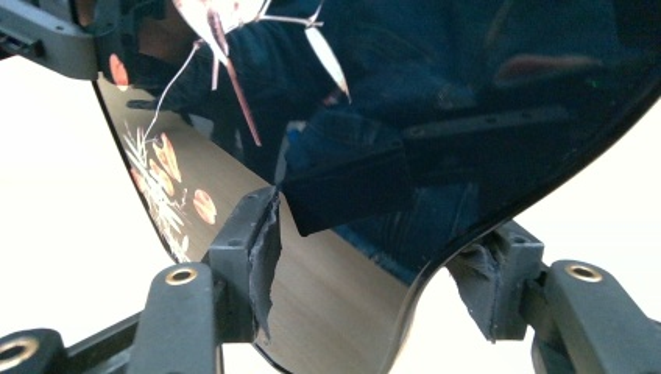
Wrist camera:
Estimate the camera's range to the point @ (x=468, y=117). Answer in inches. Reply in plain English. Its depth is about 2.4 inches.
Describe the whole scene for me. A dark, shiny object with curved edges and a pale and reddish plant design fills much of the view, and its surface shows reflections. Dark gray gripper parts with worn padding reach in from the lower edge. The background is plain and very bright.
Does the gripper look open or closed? Open
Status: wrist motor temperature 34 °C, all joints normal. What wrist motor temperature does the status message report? The wrist motor temperature is 34 °C.
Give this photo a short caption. Gripper beside a glossy, flower-patterned object
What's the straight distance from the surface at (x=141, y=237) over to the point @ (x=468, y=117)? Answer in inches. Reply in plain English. They're about 9.3 inches apart.
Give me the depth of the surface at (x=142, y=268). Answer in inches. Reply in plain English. Roughly 8.5 inches.
